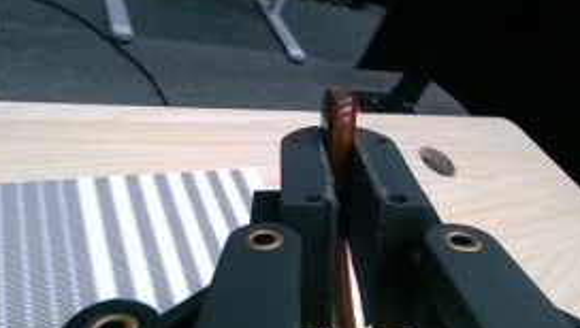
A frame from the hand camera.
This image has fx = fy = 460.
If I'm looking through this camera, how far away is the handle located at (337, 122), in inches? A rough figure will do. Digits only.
4
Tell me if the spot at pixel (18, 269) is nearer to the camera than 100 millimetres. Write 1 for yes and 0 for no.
0
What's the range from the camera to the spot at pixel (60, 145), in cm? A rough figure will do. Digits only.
36
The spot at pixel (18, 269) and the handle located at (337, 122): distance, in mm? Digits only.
268
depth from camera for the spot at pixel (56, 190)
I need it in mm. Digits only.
335
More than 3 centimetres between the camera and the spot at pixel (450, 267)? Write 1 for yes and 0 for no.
1
